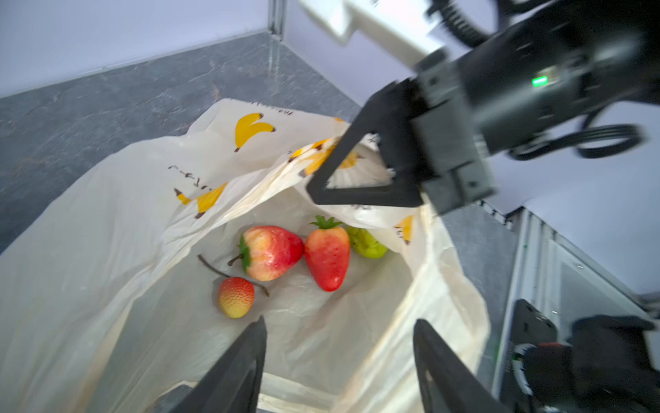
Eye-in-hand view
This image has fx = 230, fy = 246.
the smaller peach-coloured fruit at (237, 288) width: 3.5 centimeters
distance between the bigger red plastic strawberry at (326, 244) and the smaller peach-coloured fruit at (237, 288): 10.7 centimeters
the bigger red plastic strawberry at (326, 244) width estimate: 5.6 centimeters
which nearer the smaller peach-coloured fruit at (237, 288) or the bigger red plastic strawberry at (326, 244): The smaller peach-coloured fruit
